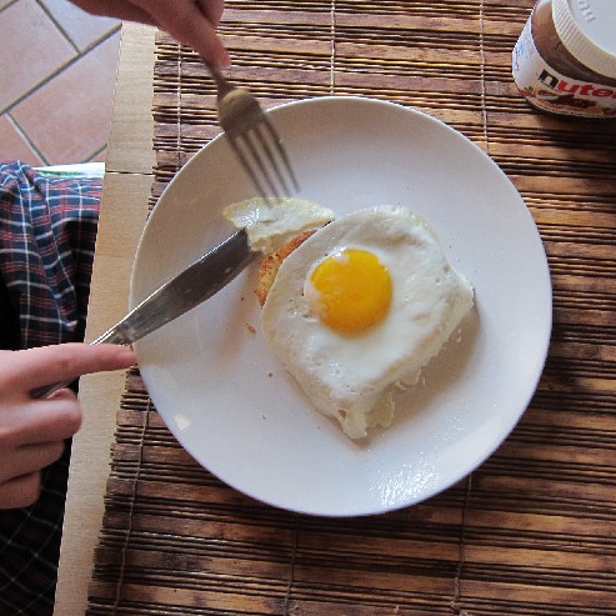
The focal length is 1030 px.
To grasp the metal fork at pixel [254, 139], the gripper must open about 2.7 cm.
The table knife at pixel [176, 295] has a width of 2.0 cm.
The physical width of the fried egg at pixel [364, 311] comes out to 12.5 cm.
The scene depth at the table knife at pixel [176, 295] is 58.9 cm.
Width-wise, the white plate at pixel [259, 389] comes in at 24.4 cm.
The fried egg at pixel [364, 311] and the bamboo placemat at pixel [584, 389] are 14.1 cm apart.
